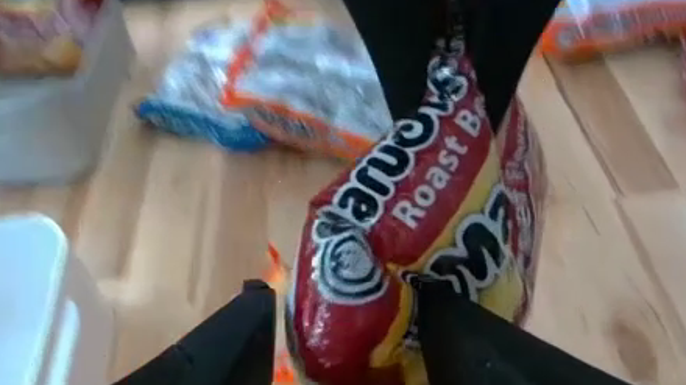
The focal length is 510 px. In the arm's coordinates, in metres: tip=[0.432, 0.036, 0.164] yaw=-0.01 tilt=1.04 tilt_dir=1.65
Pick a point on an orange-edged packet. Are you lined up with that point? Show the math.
Orange-edged packet: pixel (303, 88)
Going straight down, the gripper lands at: (355, 306)
Error right in the picture ≈ -0.033 m
Error up in the picture ≈ 0.234 m
Picture right, in the arm's axes = (cos(yaw), sin(yaw)) = (cos(-0.01), sin(-0.01)) = (1.000, -0.010)
Picture up, in the arm's axes = (-sin(yaw), cos(yaw)) = (0.010, 1.000)
Move = error right × picture right + error up × picture up = -0.033 × (1.000, -0.010) + 0.234 × (0.010, 1.000) = (-0.031, 0.234) m
New position = tip + move = (0.432, 0.036) + (-0.031, 0.234) = (0.401, 0.270) m
Length of the move = √((-0.031)² + 0.234²) = 0.236 m
Lined up (within 0.02 m)? 0.236 ≥ 0.02, so no
